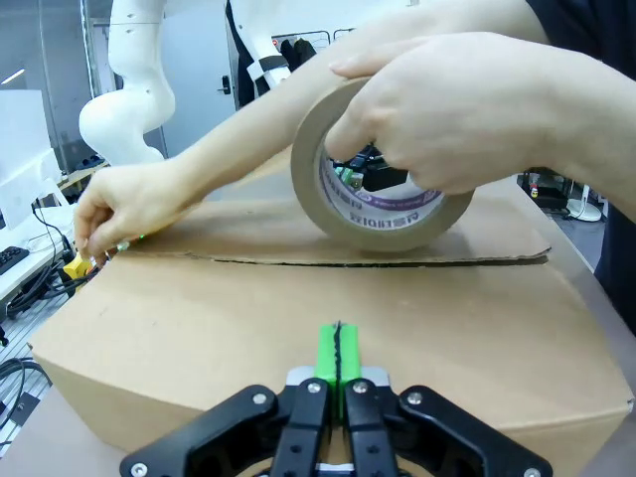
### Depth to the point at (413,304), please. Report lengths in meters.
0.198 m.

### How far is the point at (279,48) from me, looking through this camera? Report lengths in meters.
3.373 m.

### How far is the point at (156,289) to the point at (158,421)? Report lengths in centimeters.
9.6 cm.

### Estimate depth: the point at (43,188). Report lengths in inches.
32.4 in.

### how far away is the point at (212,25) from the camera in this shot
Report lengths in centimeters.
316.5 cm.

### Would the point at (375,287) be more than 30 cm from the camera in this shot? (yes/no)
No.

